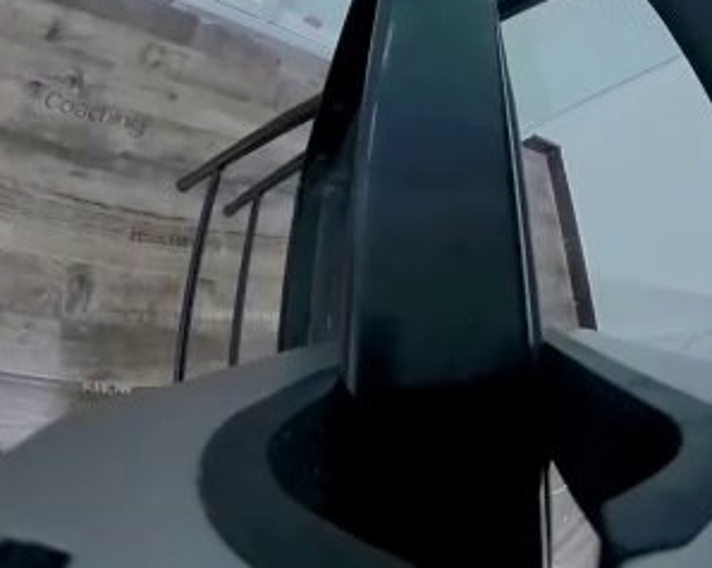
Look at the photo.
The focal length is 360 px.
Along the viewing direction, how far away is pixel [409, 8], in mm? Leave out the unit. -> 90
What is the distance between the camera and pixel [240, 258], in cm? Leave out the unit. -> 81.2
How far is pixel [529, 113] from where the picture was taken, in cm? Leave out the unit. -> 128.1
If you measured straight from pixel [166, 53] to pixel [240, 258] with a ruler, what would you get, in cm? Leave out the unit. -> 50.9
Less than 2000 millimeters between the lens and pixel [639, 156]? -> yes
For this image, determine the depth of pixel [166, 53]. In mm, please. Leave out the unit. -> 736
